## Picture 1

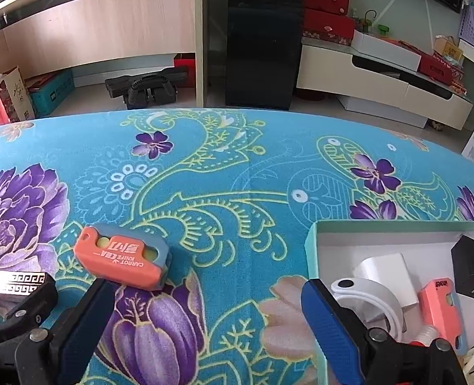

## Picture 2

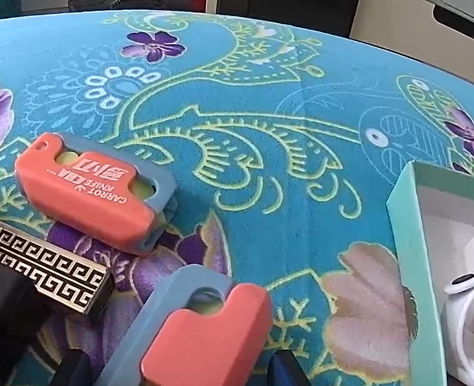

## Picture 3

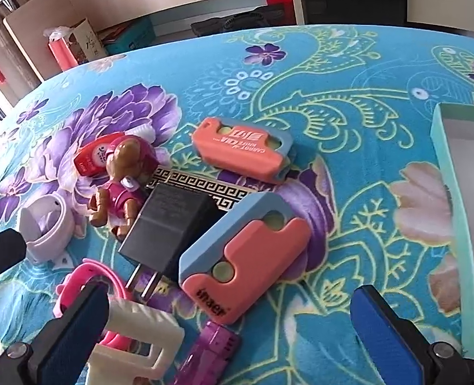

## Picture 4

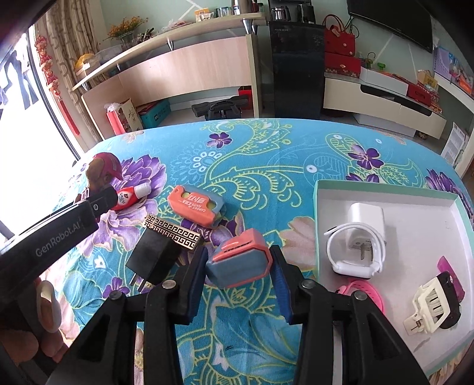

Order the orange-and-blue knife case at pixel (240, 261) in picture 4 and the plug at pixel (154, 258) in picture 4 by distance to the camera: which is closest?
It looks like the orange-and-blue knife case is nearer.
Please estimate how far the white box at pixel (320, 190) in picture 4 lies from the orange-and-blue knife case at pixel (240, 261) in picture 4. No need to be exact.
Estimated: 14cm.
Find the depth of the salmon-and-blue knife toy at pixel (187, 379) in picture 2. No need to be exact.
Roughly 9cm.
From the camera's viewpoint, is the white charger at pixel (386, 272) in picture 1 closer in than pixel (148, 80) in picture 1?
Yes.
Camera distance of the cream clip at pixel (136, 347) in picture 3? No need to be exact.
It's about 14cm away.
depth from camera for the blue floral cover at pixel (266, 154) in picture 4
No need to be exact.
Roughly 26cm.
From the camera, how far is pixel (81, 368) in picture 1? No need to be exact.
Maybe 6cm.
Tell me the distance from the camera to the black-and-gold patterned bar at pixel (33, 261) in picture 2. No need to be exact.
Roughly 12cm from the viewpoint.
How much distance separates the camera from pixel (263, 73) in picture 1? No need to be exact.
The camera is 109cm from pixel (263, 73) in picture 1.
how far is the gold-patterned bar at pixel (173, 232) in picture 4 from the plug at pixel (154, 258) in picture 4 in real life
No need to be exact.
Around 4cm, point to point.
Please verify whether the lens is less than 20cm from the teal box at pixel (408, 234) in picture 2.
Yes.
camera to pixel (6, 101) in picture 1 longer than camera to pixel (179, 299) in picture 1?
Yes.
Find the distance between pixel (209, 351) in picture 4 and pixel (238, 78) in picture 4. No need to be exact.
Straight line: 142cm.
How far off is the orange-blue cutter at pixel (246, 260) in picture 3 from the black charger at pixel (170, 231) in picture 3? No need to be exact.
The distance is about 4cm.
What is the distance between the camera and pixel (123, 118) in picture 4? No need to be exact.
106cm.
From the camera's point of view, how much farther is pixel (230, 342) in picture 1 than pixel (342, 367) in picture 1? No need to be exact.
Pixel (230, 342) in picture 1 is 8cm farther back.
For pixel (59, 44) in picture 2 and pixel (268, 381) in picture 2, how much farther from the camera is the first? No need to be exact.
Looks like 13cm.
